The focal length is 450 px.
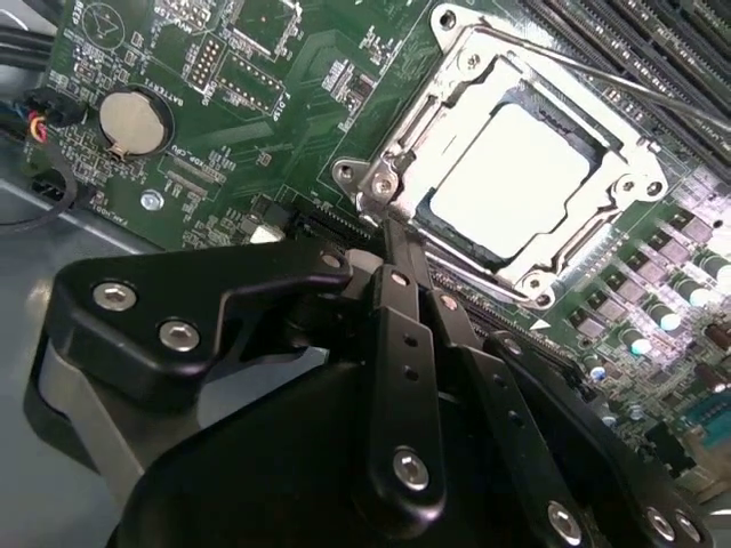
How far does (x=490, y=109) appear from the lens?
0.142 metres

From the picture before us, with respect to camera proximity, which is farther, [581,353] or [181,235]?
[581,353]

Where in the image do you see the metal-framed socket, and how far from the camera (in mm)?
(394, 154), 152 mm

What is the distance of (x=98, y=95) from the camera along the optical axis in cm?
14.7

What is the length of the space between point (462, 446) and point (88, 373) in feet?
0.206

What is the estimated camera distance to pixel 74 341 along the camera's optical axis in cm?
6.7

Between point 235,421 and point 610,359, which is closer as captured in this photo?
point 235,421

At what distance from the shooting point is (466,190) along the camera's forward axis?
0.154 meters

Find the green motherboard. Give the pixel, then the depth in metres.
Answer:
(274,81), 0.145 metres

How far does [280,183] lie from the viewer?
0.162 m

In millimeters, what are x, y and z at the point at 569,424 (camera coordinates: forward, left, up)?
(97, -45, -33)

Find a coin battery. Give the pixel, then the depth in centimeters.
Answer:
[129, 120], 14.5 centimeters

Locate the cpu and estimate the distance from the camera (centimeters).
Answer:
(521, 183), 15.4 centimeters

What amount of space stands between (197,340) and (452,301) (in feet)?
0.251

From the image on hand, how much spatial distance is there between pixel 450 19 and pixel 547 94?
0.038 meters

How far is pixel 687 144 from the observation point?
15.3cm

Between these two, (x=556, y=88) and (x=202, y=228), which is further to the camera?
(x=202, y=228)

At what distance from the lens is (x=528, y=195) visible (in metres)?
0.156

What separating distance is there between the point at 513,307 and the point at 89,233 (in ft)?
0.543

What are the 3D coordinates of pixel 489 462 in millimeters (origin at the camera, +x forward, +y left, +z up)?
(76, -21, -32)

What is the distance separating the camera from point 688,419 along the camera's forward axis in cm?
21.8
